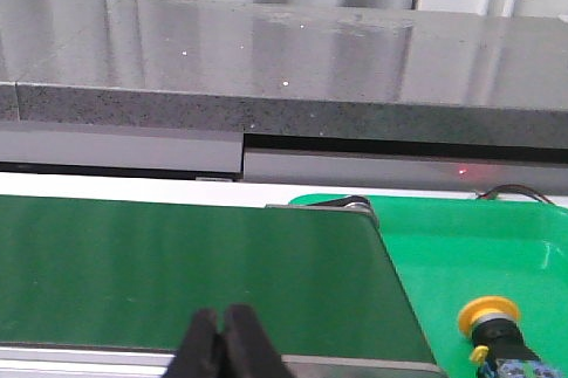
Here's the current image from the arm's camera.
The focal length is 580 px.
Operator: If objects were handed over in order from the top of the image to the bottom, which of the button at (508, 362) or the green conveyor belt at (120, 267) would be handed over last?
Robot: the button
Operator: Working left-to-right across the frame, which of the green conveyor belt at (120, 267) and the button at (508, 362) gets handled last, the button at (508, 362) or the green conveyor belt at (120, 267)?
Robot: the button
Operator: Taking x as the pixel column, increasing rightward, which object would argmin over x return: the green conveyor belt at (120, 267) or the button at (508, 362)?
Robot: the green conveyor belt
